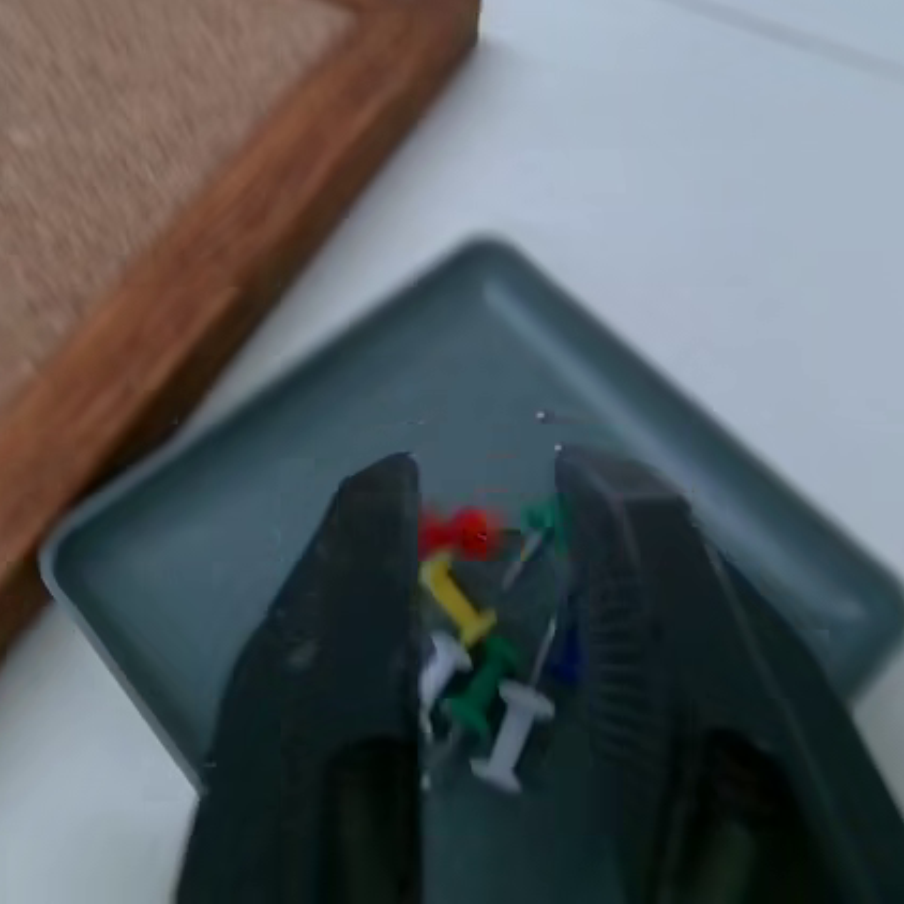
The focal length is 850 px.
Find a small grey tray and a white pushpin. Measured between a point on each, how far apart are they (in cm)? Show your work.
Small grey tray: at (483, 369), depth ~ 14.5 cm
White pushpin: at (530, 705), depth ~ 11.8 cm
Offset across the image ~ 4.8 cm
Depth offset = 14.5 - 11.8 = 2.7 cm
Total distance = sqrt(offset across the image**2 + depth offset**2) = sqrt(4.8**2 + 2.7**2) = 5.5 cm
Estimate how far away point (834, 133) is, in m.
0.186
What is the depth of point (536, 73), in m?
0.187
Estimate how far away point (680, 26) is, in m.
0.200
